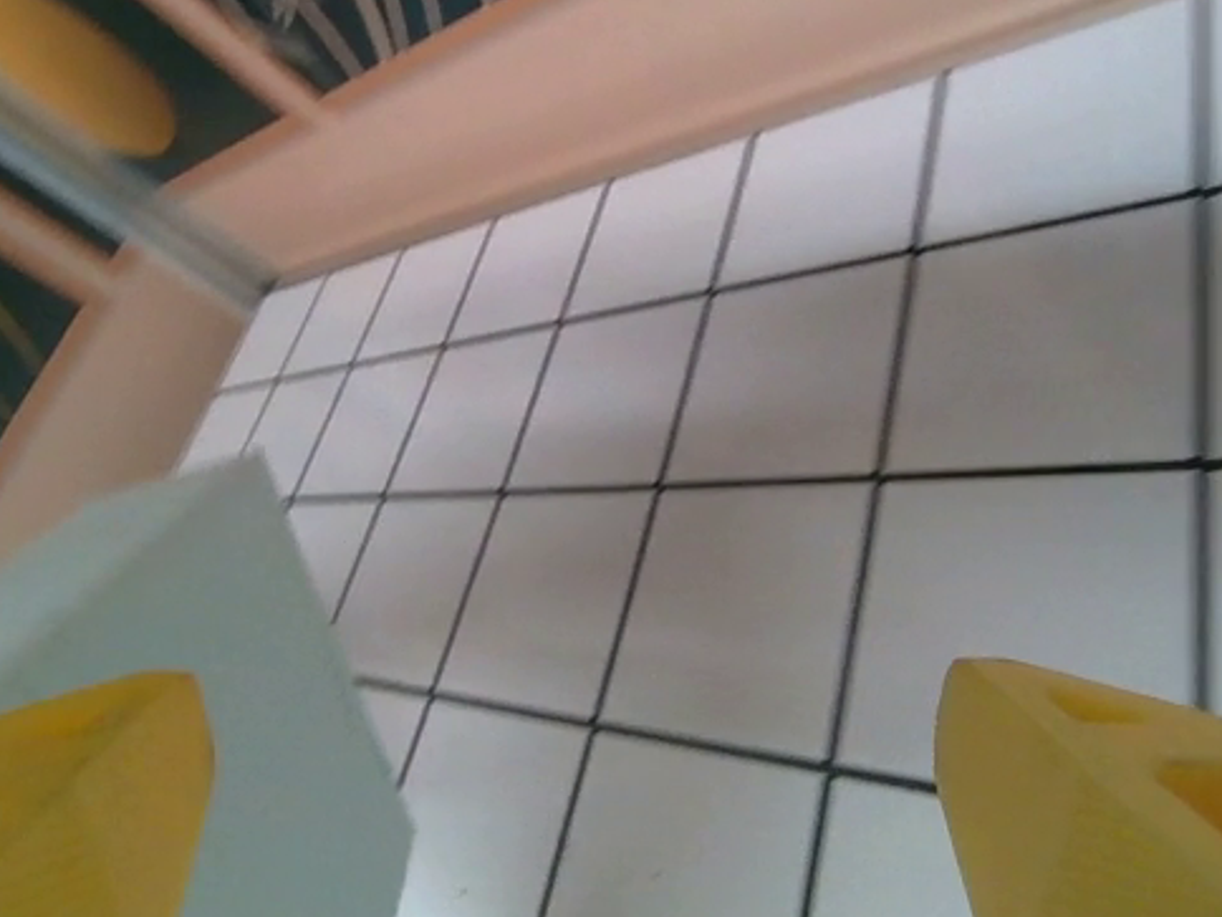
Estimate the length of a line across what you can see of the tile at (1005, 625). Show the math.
Actual span ≈ 9.3 cm
Edges: (863, 630), (1191, 620)
Apparent span = √((1191 − 863)² + (630 − 620)²) = 328 px
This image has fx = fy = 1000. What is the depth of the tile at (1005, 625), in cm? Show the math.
Depth = focal length × actual span / apparent span = 1000 × 9.3 / 328 = 28.4 cm
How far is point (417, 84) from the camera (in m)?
0.62
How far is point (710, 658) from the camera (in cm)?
35.9
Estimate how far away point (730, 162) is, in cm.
50.9
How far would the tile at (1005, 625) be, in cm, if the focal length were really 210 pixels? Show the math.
Depth = focal length × actual span / apparent span = 210 × 9.3 / 328 = 6.0 cm
